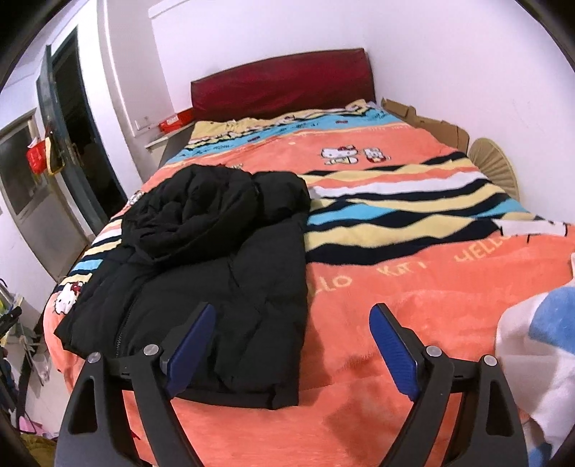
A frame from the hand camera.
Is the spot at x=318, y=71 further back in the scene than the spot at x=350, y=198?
yes
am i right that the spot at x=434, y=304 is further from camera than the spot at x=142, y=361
yes
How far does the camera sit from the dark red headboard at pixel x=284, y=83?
1.305 meters
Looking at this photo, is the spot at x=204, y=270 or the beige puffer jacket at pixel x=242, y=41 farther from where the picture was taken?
no beige puffer jacket in this image
